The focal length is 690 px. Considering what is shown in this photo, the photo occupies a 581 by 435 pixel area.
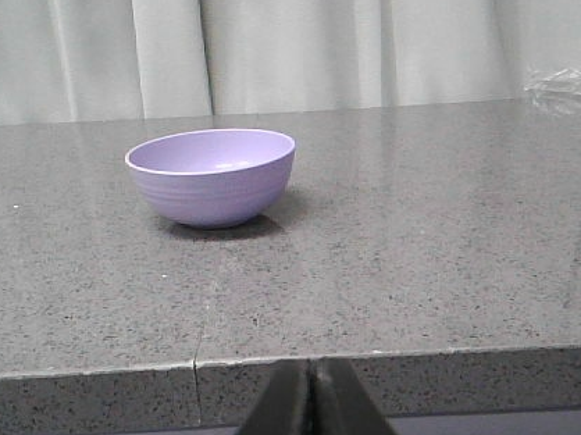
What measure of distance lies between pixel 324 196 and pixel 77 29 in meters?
0.499

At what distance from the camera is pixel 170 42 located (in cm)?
93.5

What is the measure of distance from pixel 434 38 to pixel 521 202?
439mm

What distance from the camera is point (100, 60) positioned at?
0.954 m

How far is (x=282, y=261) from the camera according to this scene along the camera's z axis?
48.3 centimetres

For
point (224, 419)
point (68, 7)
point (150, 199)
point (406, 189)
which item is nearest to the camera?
point (224, 419)

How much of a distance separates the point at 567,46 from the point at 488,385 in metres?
0.725

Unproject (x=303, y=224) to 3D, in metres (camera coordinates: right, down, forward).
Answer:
(0.011, 0.006, 0.548)

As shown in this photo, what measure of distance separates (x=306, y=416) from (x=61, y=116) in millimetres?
960

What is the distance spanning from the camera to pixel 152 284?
461 mm

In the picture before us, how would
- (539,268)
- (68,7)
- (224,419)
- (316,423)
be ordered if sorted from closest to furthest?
(316,423), (224,419), (539,268), (68,7)

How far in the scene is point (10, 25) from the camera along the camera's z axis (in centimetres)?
94.4

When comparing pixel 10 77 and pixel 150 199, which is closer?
pixel 150 199

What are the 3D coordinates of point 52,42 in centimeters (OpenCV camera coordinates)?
(-31.6, -23.3, 95.9)

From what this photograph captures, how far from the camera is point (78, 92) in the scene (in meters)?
0.969

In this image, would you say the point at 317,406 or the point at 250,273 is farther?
the point at 250,273

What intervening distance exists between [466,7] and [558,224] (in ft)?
1.626

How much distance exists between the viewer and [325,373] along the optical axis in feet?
0.387

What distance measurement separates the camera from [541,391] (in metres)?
0.373

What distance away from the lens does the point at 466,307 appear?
1.323 feet

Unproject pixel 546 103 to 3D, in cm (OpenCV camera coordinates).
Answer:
(33.3, -14.8, 91.0)

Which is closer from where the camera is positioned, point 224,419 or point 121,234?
point 224,419

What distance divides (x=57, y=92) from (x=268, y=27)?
30.3cm
